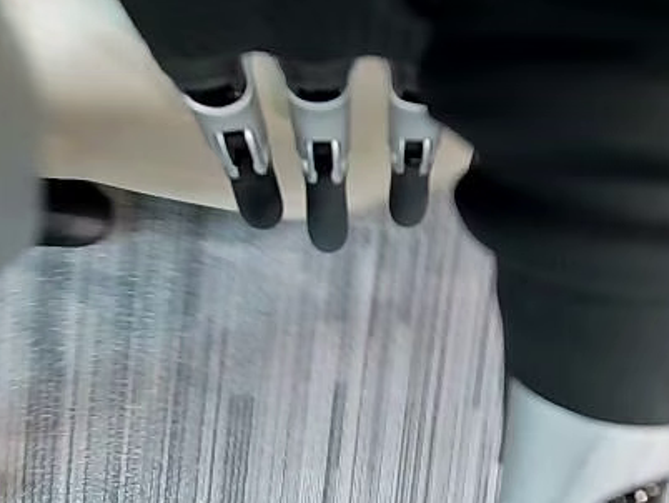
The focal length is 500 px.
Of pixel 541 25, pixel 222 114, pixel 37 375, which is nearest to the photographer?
pixel 541 25

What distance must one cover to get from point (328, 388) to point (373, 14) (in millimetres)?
571

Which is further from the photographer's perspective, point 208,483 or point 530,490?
point 208,483

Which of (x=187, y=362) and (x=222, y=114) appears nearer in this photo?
(x=222, y=114)

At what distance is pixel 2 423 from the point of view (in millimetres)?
511

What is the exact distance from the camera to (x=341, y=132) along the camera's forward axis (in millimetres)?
176

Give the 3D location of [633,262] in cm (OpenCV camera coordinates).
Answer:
(3.8, 0.1, 6.2)

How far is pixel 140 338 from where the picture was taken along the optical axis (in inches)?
21.64

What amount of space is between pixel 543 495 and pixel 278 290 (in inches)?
18.88

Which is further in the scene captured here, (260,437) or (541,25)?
(260,437)

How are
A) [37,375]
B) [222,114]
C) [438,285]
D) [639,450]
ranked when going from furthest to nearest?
[438,285]
[37,375]
[222,114]
[639,450]

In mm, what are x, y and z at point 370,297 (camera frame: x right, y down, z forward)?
(45, 57, 628)

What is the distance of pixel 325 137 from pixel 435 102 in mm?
110

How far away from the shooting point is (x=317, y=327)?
1.983 ft

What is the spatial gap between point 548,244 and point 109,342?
0.551 metres

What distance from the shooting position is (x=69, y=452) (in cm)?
52.5

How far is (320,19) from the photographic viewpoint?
0.072m

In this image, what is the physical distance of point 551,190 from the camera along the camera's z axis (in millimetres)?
62

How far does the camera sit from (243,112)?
0.488 ft

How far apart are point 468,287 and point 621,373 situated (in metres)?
0.623

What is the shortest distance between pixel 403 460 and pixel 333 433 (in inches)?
4.27

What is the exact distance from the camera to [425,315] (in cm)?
65.3

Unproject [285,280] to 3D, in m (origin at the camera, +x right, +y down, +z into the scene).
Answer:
(-0.056, 0.035, 0.596)
